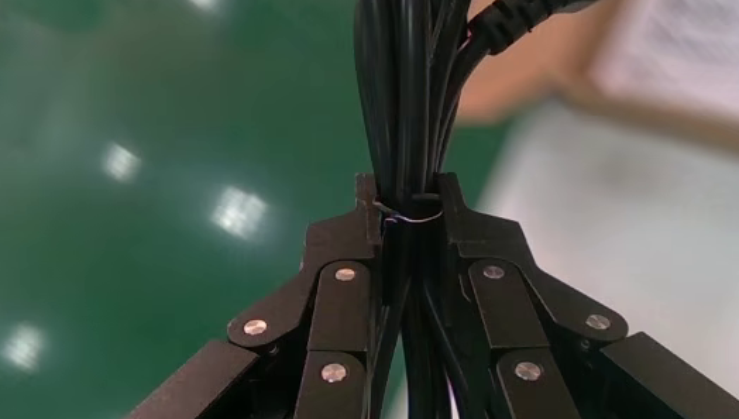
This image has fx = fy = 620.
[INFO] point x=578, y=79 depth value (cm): 41.5
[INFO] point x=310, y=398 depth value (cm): 9.0
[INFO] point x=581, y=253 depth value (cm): 40.9
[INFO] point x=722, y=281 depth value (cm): 36.1
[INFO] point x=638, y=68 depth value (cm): 42.7
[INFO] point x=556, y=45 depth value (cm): 41.3
